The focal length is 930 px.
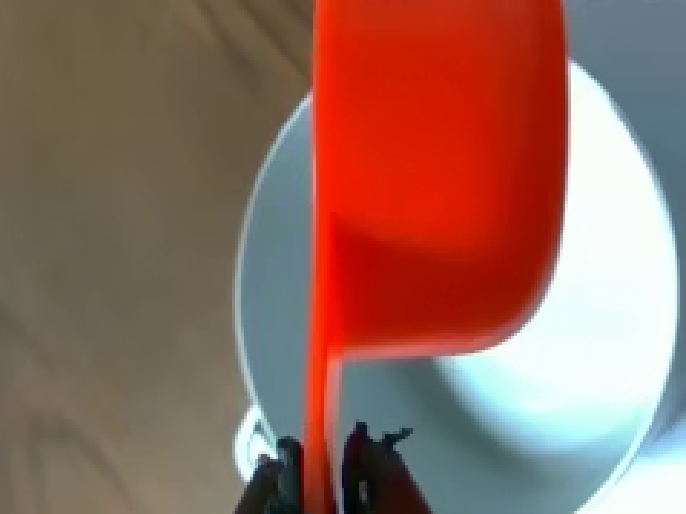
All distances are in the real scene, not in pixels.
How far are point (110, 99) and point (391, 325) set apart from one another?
0.37 m

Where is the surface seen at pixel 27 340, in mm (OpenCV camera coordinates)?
(-163, 42, 476)

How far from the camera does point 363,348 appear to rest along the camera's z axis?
10.2cm

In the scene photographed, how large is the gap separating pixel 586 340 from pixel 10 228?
0.36m

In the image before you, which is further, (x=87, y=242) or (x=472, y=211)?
(x=87, y=242)

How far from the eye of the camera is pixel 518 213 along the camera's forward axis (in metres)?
0.10

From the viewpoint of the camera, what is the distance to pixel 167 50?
41.4cm

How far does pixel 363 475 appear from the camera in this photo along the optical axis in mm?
86

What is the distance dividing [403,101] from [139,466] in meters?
0.34

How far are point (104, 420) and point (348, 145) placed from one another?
14.01 inches

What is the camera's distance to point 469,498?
0.23m

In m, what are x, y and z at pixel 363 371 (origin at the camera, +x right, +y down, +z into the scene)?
(0.005, 0.031, 0.259)

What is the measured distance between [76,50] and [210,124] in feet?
0.39

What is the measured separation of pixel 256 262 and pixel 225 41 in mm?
171

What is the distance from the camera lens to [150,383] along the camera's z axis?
405 millimetres

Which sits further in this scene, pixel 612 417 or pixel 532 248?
pixel 612 417

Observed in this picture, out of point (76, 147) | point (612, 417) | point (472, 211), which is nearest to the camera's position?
point (472, 211)

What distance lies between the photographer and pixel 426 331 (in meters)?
0.10

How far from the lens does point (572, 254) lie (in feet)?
0.77

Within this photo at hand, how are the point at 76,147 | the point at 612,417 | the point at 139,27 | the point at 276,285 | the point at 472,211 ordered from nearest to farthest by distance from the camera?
1. the point at 472,211
2. the point at 612,417
3. the point at 276,285
4. the point at 139,27
5. the point at 76,147

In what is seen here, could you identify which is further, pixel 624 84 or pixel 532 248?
pixel 624 84

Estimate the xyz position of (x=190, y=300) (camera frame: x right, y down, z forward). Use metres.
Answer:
(-0.064, 0.018, 0.391)

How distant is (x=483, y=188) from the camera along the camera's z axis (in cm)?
10.1
